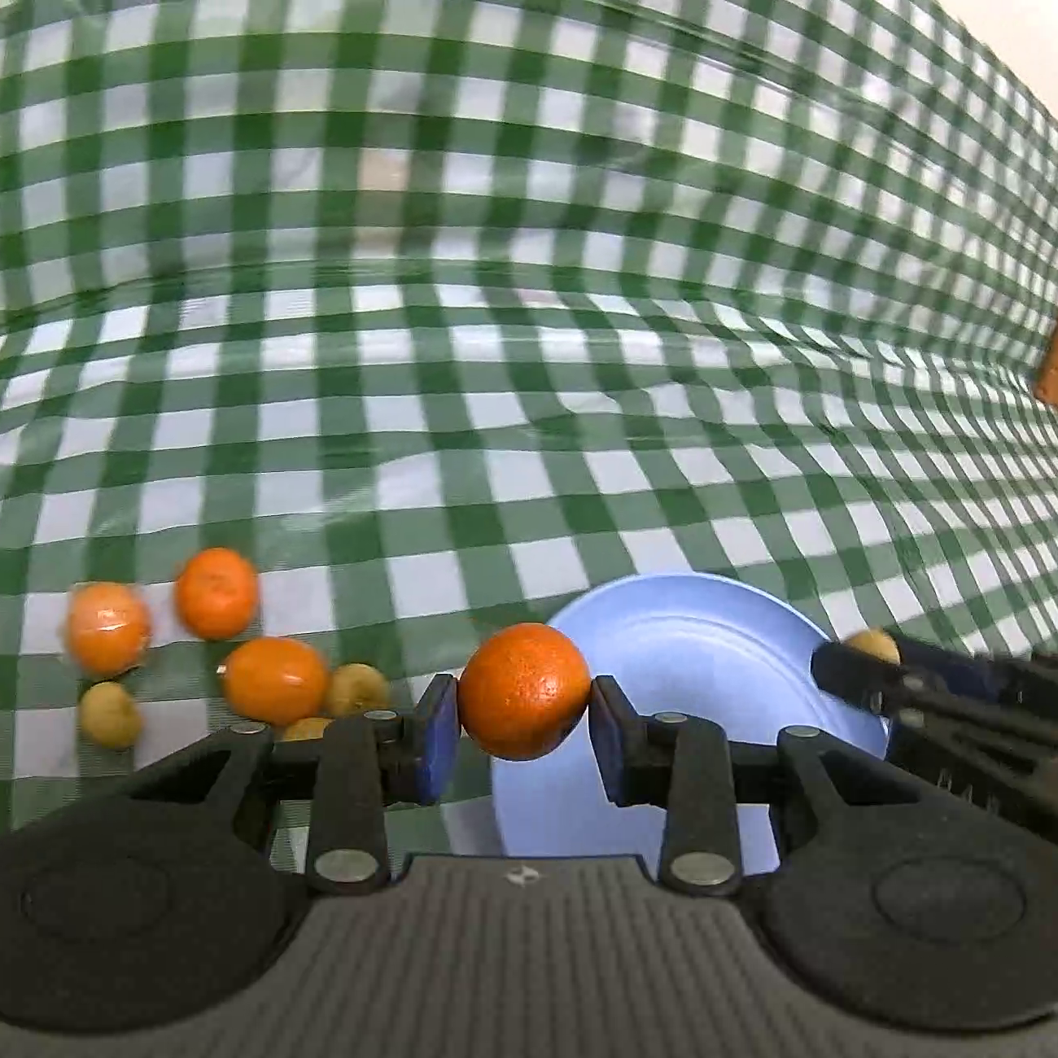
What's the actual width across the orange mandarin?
Somewhere near 35 mm.
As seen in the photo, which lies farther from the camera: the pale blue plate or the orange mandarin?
the pale blue plate
